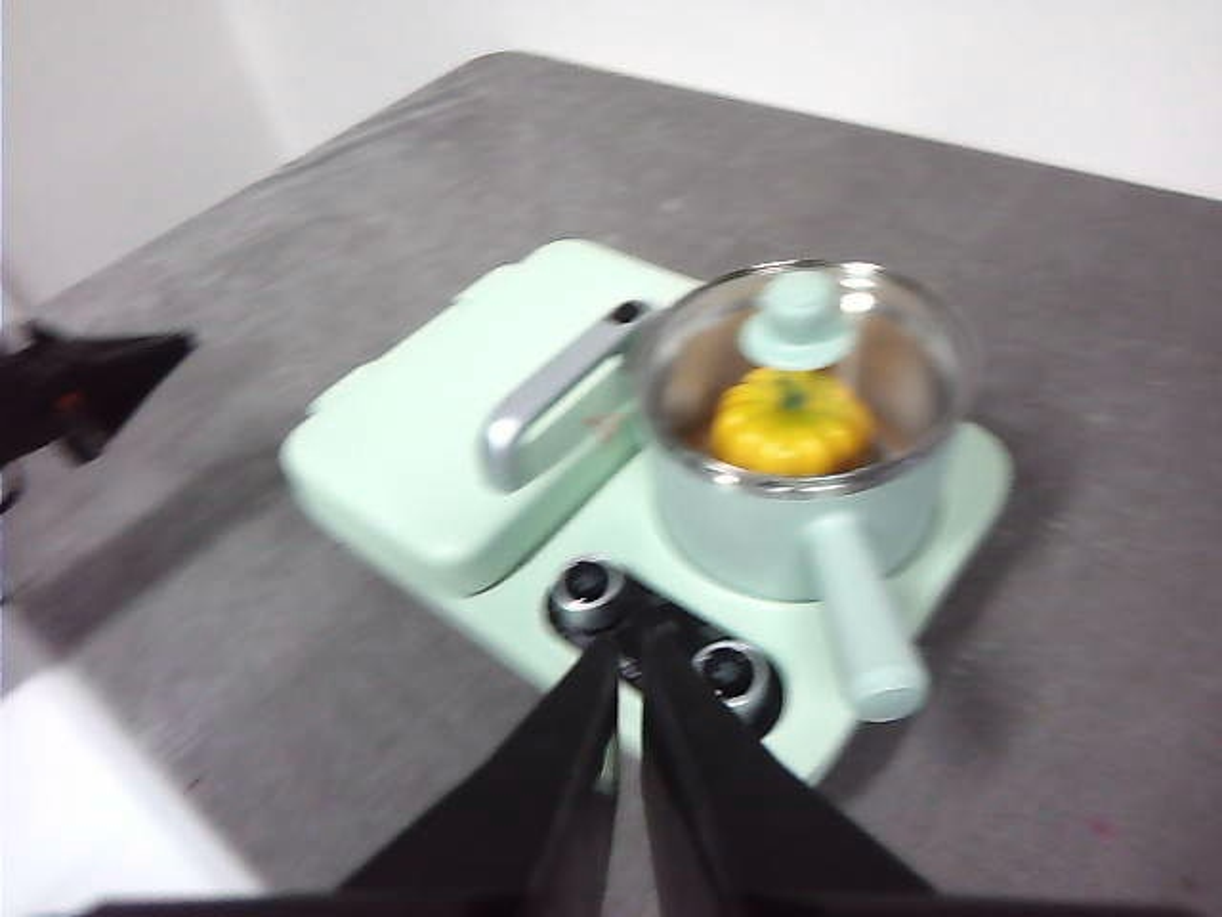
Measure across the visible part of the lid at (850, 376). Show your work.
Actual size ≈ 15.4 cm
Endpoints: (638, 376), (972, 376)
Apparent size = 972 - 638 = 334 px
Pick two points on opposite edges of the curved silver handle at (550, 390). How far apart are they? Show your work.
Actual size ≈ 11.3 cm
Endpoints: (488, 477), (604, 315)
Apparent size = √((604 - 488)² + (477 - 315)²) = 199 px
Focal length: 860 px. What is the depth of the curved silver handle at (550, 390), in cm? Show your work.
Distance from the camera = focal length · actual size / apparent size = 860 · 11.3 / 199 = 48.8 cm
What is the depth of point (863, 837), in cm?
7.3
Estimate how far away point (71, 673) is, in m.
0.52
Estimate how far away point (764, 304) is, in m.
0.38
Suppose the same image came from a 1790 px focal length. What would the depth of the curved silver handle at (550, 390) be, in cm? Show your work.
Distance from the camera = focal length · actual size / apparent size = 1790 · 11.3 / 199 = 101.6 cm
